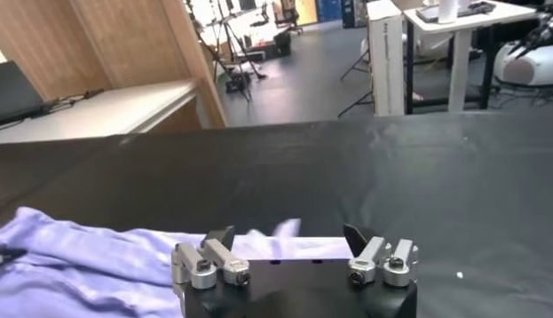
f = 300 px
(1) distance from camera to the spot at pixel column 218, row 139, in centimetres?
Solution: Approx. 71.0 centimetres
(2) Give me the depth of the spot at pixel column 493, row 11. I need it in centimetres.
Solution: Approx. 115.8 centimetres
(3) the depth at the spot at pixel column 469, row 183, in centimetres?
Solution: Approx. 40.1 centimetres
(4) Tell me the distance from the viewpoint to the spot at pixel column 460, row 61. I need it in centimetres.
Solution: Approx. 128.5 centimetres
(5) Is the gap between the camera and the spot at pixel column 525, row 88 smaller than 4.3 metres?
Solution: Yes
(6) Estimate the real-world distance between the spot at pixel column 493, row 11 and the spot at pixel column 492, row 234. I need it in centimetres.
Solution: Approx. 123.3 centimetres
